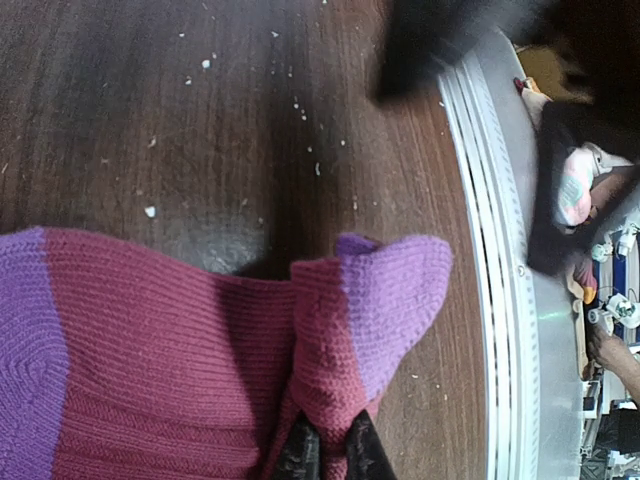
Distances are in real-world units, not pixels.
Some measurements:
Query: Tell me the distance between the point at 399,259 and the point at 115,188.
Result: 7.9 cm or so.
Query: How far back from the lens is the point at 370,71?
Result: Estimated at 17.8 cm.
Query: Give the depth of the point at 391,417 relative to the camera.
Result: Its depth is about 13.5 cm.
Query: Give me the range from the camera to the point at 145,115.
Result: The camera is 8.9 cm from the point at 145,115.
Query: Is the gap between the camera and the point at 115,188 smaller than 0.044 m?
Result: no
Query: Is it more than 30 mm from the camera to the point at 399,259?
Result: yes
